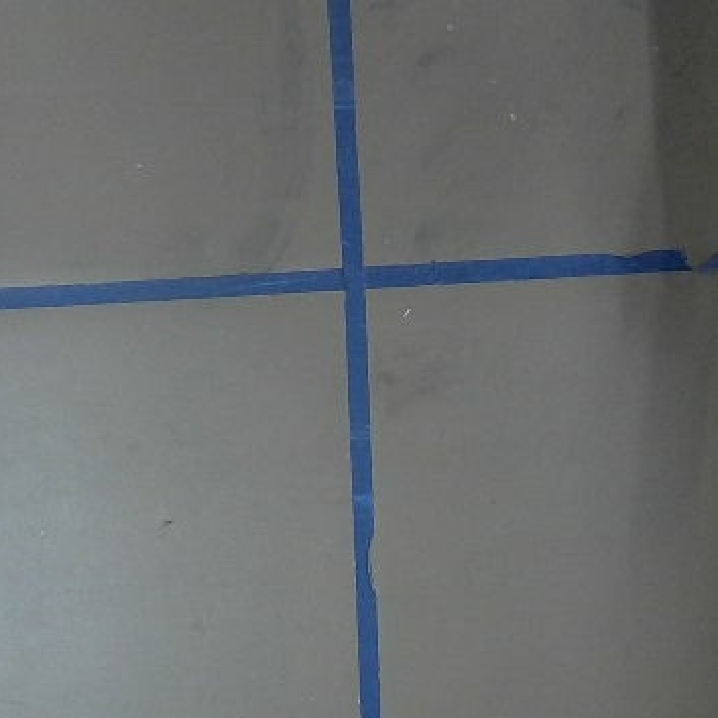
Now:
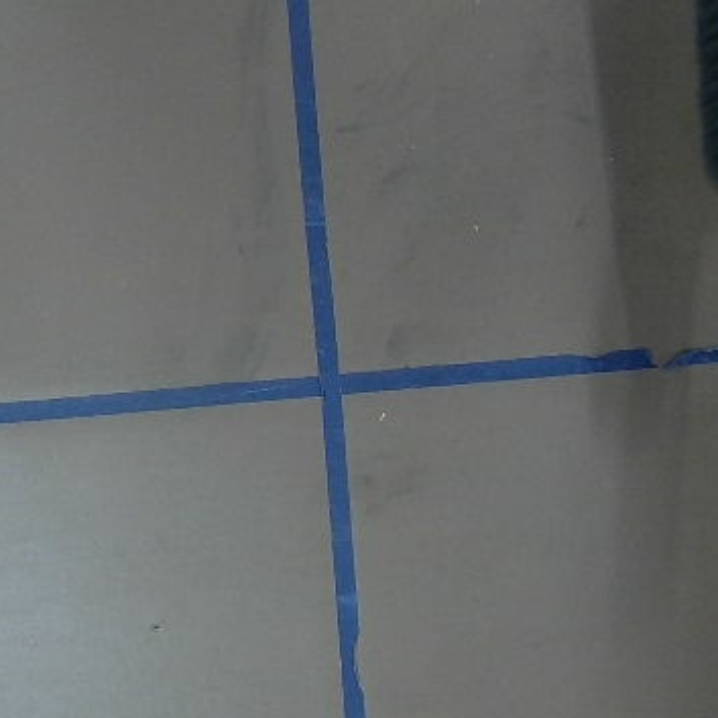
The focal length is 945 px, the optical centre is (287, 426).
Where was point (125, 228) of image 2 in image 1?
[143, 106]
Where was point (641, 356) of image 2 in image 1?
[675, 258]
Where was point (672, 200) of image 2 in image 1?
[717, 93]
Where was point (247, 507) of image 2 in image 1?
[264, 402]
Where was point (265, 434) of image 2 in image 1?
[285, 327]
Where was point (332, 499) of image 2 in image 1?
[352, 396]
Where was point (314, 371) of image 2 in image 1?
[337, 263]
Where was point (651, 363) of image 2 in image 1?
[685, 265]
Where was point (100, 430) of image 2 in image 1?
[114, 318]
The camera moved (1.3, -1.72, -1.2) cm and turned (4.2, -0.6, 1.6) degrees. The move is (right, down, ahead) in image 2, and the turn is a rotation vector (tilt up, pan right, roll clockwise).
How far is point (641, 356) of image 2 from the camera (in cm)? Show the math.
Match in image 1: (675, 258)
Lens distortion: small
Without the rotation = (675, 258) rotated by (-4.2, 0.6, -1.6) degrees = (679, 317)
Disparity in y = 317 - 356 = -39 px
Pixels from centre = 317 - 426 = -109 px
Depth = (focal length * move down - pixels from centre * move ahead) / disparity = (945 * (-1.72) - (-109) * (-1.2)) / (-39) = (-1625.4 - 130.8) / (-39) = -1756.2 / (-39) = 45.0 cm
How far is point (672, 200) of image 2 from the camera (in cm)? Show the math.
Match in image 1: (717, 93)
Lens distortion: small
Without the rotation = (717, 93) rotated by (-4.2, 0.6, -1.6) degrees = (711, 156)
Disparity in y = 156 - 200 = -44 px
Pixels from centre = 156 - 426 = -270 px
Depth = (focal length * move down - pixels from centre * move ahead) / disparity = (945 * (-1.72) - (-270) * (-1.2)) / (-44) = (-1625.4 - 324) / (-44) = -1949.4 / (-44) = 44.3 cm
